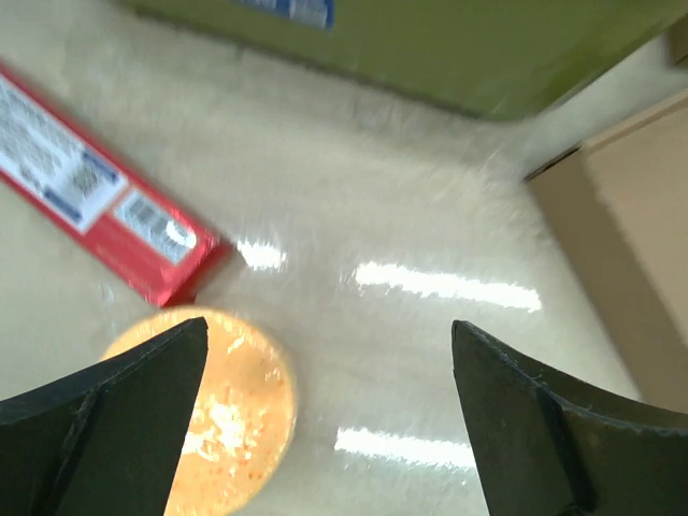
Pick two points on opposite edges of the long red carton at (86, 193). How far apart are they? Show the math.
Real size ≈ 4.6 cm
Edge pixels: (60, 227), (116, 156)
Size in pixels = √((116 - 60)² + (227 - 156)²) = 90 px
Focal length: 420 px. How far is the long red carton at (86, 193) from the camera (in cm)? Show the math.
Distance = focal length · real size / size in pixels = 420 · 4.6 / 90 = 21.5 cm
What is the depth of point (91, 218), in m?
0.22
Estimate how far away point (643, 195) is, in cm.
28.3
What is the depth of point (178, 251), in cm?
21.8
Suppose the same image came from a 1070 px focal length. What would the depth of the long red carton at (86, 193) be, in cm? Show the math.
Distance = focal length · real size / size in pixels = 1070 · 4.6 / 90 = 54.7 cm
